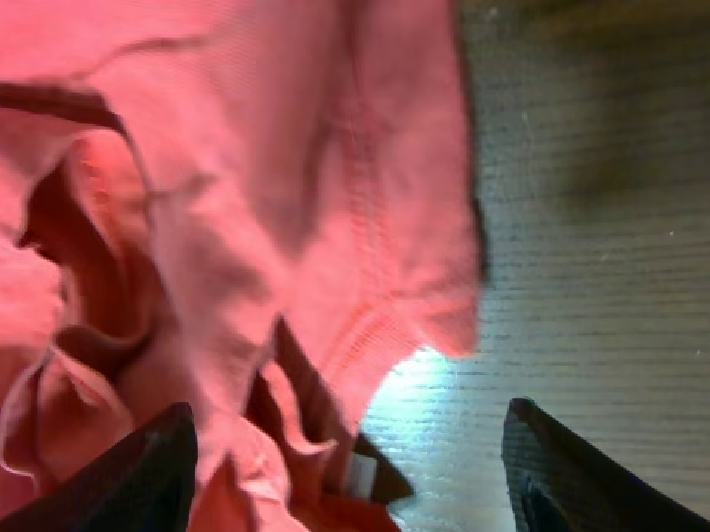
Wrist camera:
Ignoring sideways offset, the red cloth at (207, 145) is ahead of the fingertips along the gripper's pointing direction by 0.047 meters.
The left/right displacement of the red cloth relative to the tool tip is 0.034 meters left.
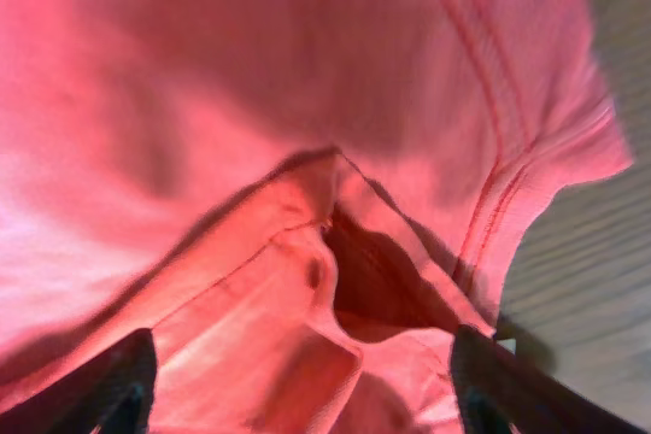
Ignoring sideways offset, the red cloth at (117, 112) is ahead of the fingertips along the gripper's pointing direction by 0.044 meters.
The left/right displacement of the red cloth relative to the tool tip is 0.054 meters left.
